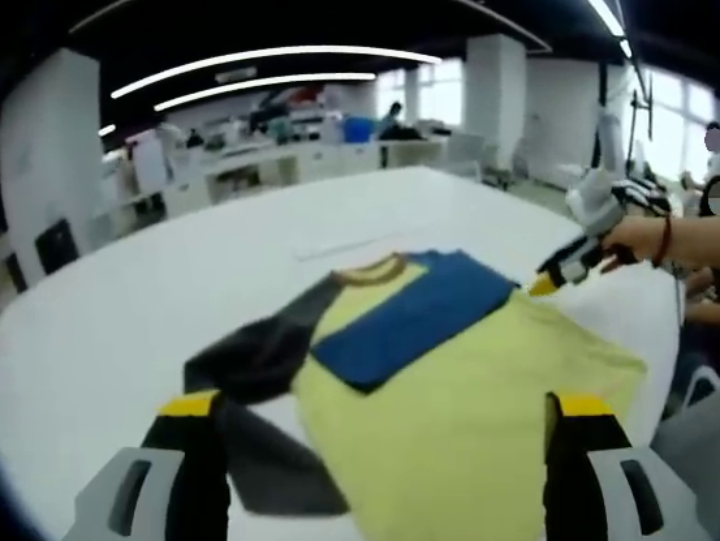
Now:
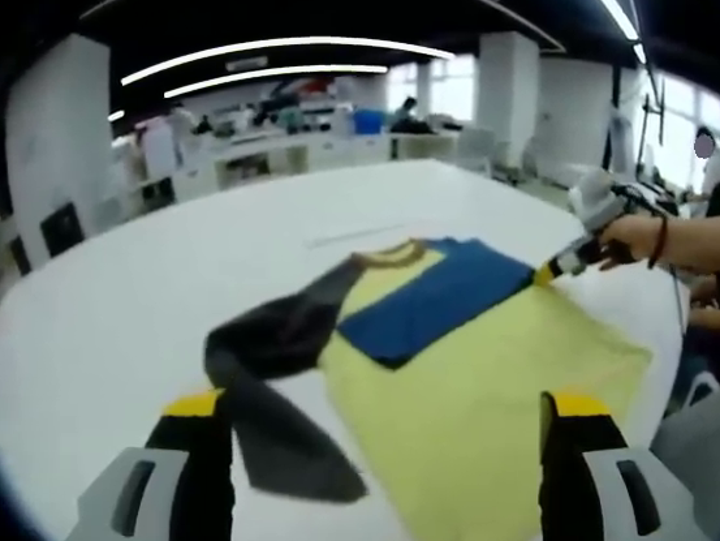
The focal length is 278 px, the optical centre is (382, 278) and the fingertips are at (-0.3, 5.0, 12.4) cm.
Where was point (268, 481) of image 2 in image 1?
[245, 501]
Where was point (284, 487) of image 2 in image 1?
[261, 506]
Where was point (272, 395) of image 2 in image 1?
[247, 420]
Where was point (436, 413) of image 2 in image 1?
[412, 437]
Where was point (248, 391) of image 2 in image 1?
[224, 416]
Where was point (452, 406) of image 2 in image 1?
[429, 428]
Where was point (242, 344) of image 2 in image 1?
[220, 369]
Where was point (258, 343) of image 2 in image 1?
[235, 368]
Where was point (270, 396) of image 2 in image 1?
[244, 421]
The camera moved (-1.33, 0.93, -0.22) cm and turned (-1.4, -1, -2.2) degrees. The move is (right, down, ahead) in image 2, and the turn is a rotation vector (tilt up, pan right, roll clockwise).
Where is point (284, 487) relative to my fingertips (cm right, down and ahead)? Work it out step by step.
Match in image 1: (261, 506)
Lens distortion: too large to triangulate
Depth by eye ≈ 16.1 cm
Right of the camera ≈ -7.6 cm
Down from the camera ≈ 16.2 cm
Offset = (right, down, depth) − fingertips = (-7.6, 16.2, 16.1) − (-0.3, 5.0, 12.4) = (-7.3, 11.2, 3.7) cm
Would closing now pinch that exact spot? no
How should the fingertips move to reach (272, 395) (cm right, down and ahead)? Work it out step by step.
Match in image 1: (247, 420)
Lens distortion: too large to triangulate
Depth by eye ≈ 22.5 cm
Right of the camera ≈ -10.1 cm
Down from the camera ≈ 10.7 cm
Offset = (right, down, depth) − fingertips = (-10.1, 10.7, 22.5) − (-0.3, 5.0, 12.4) = (-9.8, 5.7, 10.1) cm
Would closing now pinch that exact spot? no
